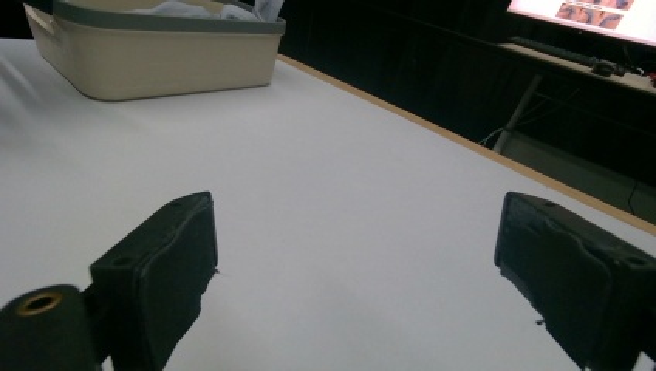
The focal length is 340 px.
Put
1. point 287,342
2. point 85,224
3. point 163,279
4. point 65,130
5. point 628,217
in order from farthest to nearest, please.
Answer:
point 628,217
point 65,130
point 85,224
point 287,342
point 163,279

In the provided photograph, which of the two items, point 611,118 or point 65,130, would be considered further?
point 611,118

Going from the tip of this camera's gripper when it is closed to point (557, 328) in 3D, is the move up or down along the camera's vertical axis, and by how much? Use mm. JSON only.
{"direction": "down", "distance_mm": 25}

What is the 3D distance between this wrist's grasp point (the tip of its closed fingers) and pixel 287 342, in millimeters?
100

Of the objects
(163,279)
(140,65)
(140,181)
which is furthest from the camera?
(140,65)

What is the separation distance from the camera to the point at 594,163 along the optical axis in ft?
4.867

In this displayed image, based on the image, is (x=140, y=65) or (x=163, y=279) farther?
(x=140, y=65)

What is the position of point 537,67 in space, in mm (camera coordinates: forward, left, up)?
(1040, -655, 368)

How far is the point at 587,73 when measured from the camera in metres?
1.004

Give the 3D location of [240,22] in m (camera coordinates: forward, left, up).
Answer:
(0.398, 0.103, 0.194)

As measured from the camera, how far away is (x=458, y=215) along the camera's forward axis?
1.028ft

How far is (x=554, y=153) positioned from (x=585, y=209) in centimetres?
137.5

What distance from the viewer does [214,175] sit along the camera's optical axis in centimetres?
28.1

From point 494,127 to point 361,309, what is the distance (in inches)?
65.47

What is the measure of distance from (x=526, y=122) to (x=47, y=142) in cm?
175.5

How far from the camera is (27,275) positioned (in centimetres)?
17.1

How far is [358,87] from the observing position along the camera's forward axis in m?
1.711

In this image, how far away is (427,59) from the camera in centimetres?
155.0

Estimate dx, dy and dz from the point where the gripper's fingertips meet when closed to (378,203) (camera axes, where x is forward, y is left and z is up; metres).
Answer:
(0.188, -0.037, -0.010)

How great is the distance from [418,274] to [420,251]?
0.082ft

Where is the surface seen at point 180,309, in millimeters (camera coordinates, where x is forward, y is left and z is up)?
(72, 32, -27)

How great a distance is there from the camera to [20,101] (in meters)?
0.310

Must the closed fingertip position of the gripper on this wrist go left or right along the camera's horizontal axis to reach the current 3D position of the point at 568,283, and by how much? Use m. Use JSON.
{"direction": "right", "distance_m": 0.043}

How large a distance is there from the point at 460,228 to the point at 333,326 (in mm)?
163

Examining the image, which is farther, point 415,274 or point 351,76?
point 351,76

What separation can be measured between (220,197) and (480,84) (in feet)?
5.185

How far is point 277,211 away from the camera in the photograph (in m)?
0.261
